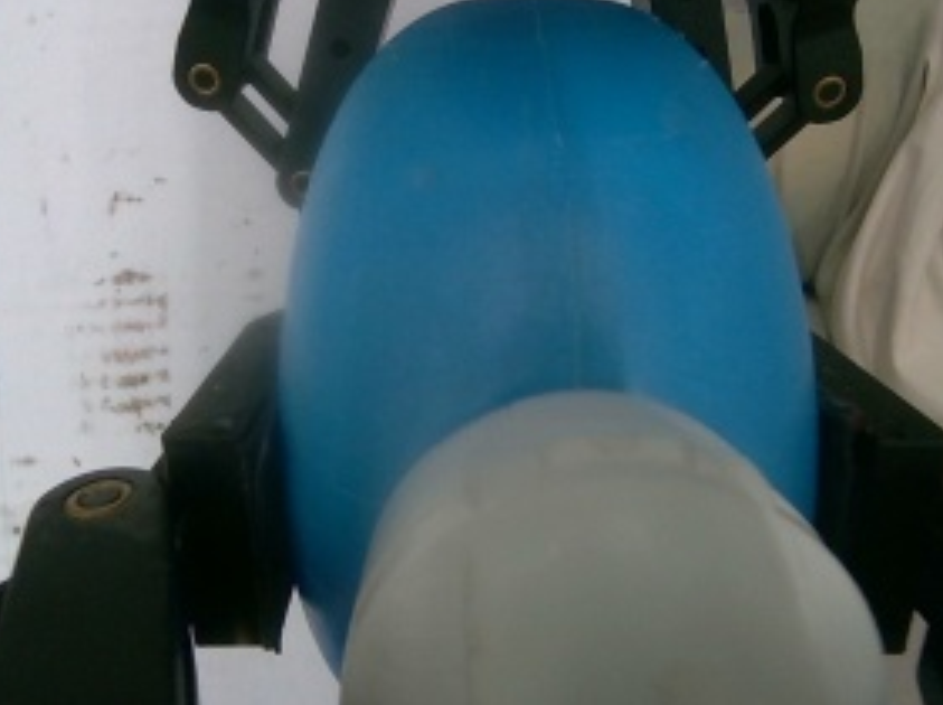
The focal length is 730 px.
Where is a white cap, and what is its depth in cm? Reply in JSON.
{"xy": [599, 575], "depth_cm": 5.3}
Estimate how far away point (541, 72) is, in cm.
7.8
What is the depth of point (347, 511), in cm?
7.6
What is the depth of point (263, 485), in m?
0.077
